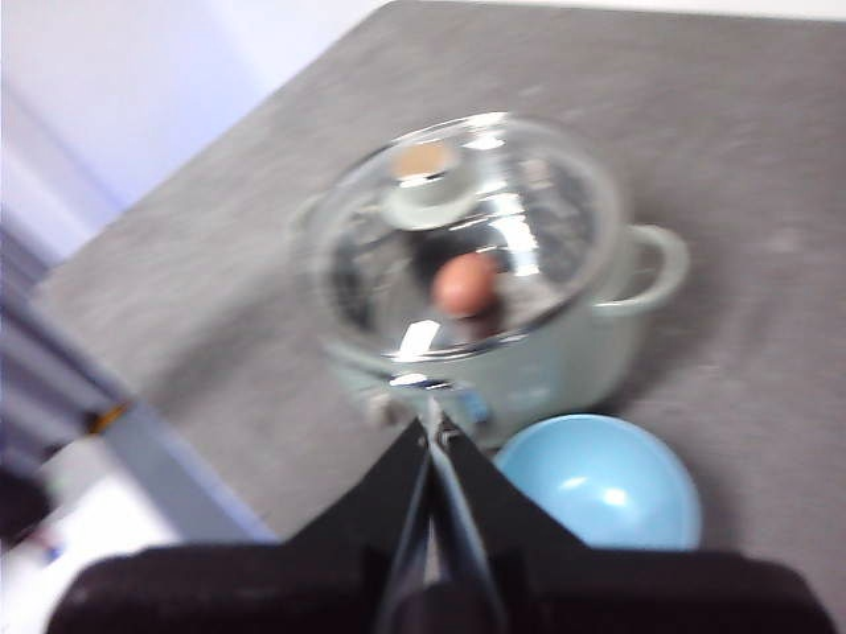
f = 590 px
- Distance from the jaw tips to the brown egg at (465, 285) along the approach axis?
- 31 centimetres
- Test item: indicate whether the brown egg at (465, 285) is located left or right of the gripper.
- right
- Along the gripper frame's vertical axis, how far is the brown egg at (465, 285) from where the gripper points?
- down 7 centimetres
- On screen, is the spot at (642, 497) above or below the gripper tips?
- below
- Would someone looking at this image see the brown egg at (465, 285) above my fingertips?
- yes
